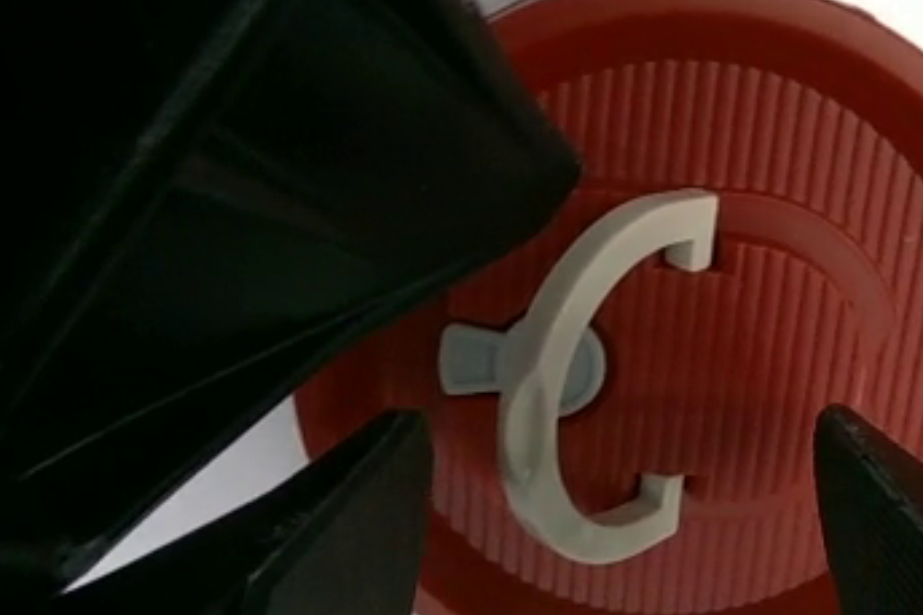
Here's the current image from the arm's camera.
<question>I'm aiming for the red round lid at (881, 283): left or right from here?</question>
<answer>Right, I think.</answer>
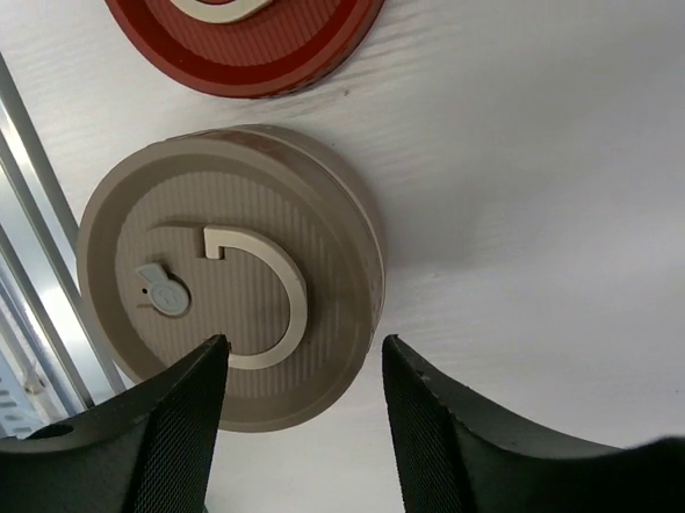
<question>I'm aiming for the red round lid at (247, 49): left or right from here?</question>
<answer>Left, I think.</answer>
